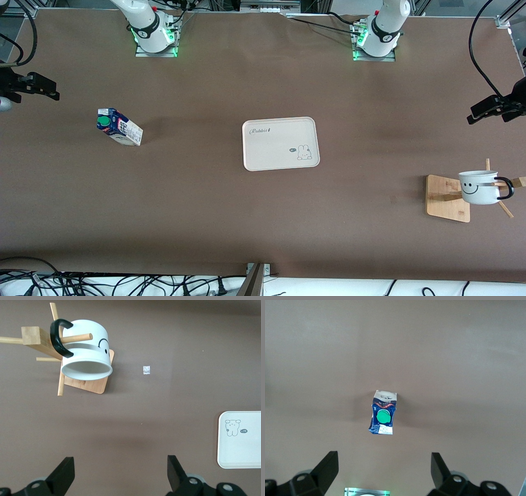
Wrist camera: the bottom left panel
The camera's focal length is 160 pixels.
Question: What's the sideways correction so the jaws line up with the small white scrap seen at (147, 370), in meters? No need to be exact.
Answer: Roughly 0.06 meters right.

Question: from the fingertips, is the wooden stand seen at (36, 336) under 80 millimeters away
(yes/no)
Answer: no

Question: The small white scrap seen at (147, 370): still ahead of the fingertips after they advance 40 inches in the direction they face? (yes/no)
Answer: no

